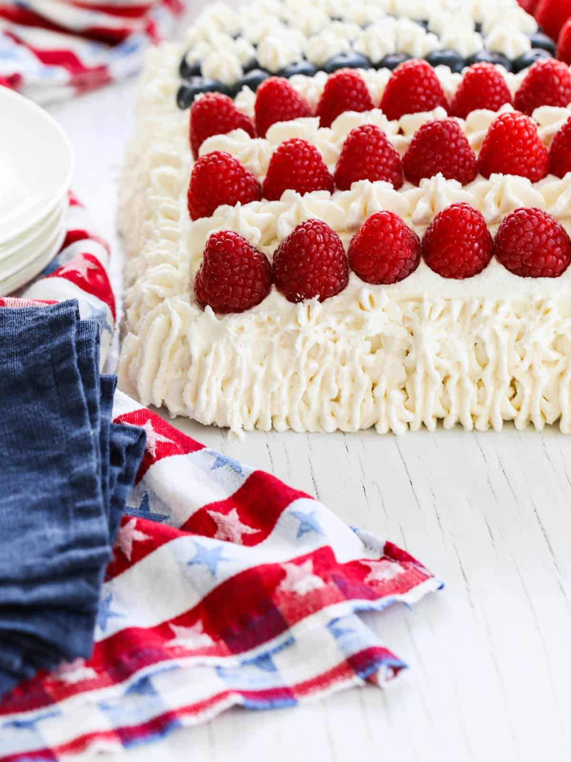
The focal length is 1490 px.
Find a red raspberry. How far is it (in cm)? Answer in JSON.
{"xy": [310, 263], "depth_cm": 39.4}
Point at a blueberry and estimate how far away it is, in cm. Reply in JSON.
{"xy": [197, 88], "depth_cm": 48.5}
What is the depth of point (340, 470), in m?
0.395
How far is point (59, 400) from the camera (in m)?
0.366
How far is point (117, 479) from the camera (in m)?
0.366
